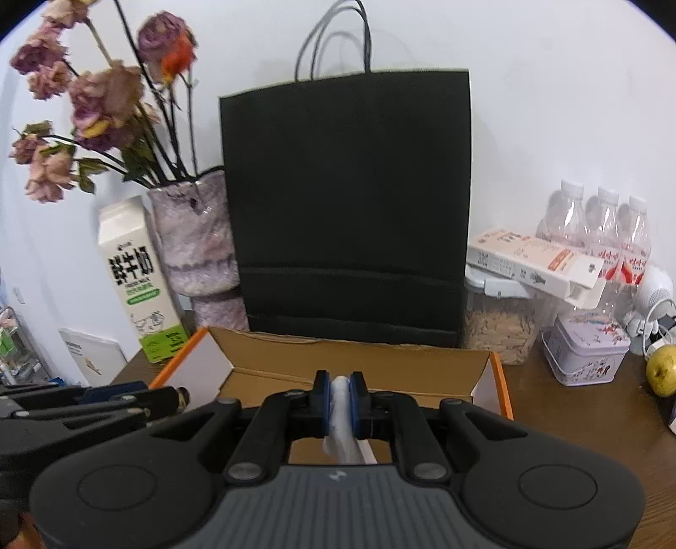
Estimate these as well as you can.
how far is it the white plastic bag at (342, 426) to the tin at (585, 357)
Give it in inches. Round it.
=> The direct distance between the white plastic bag at (342, 426) and the tin at (585, 357) works out to 13 inches.
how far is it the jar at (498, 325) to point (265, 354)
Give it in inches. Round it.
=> The direct distance between the jar at (498, 325) and point (265, 354) works out to 11 inches.
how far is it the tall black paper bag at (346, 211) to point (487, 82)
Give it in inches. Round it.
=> The direct distance between the tall black paper bag at (346, 211) and point (487, 82) works out to 10 inches.
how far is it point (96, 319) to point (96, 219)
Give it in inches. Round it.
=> The direct distance between point (96, 319) and point (96, 219) works out to 13 inches.
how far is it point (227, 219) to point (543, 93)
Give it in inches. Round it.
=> The direct distance between point (227, 219) and point (543, 93) works out to 17 inches.
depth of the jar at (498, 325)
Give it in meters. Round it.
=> In camera coordinates, the jar at (498, 325) has a depth of 0.33 meters.
